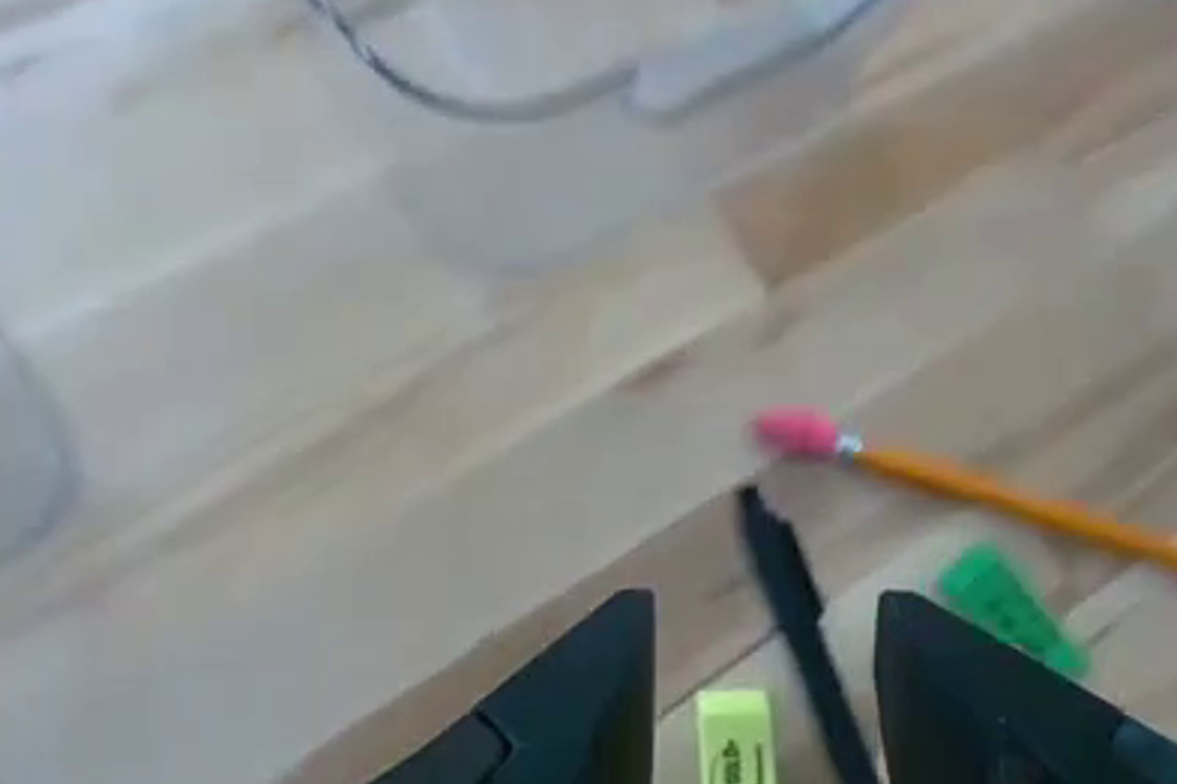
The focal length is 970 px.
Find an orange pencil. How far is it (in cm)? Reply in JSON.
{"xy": [1043, 513], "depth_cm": 30.3}
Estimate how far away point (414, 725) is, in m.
0.262
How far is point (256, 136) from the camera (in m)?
0.288
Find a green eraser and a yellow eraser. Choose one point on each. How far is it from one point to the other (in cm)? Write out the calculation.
Green eraser: pixel (1016, 611), depth: about 29.4 cm
Yellow eraser: pixel (735, 782), depth: about 27.0 cm
Offset in the image plane: about 9.7 cm
Depth offset = 29.4 - 27.0 = 2.4 cm
Straight-line distance = sqrt(offset in the image plane^2 + depth offset^2) = sqrt(9.7^2 + 2.4^2) = 10.0 cm
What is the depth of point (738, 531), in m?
0.288
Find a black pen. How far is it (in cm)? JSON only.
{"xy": [840, 713], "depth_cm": 27.8}
